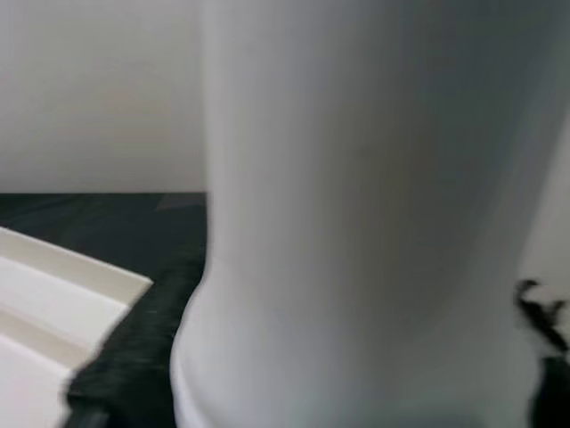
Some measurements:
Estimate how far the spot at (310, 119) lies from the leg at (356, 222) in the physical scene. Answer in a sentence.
As the crow flies, the leg at (356, 222) to the spot at (310, 119) is 28 mm.
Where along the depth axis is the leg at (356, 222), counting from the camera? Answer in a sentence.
As far as I can tell, the leg at (356, 222) is 90 mm from the camera.
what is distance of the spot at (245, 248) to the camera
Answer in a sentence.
As far as I can tell, the spot at (245, 248) is 94 mm from the camera.
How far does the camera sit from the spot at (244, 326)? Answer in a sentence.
The picture puts the spot at (244, 326) at a depth of 74 mm.
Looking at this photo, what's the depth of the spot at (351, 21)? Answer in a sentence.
The spot at (351, 21) has a depth from the camera of 69 mm.
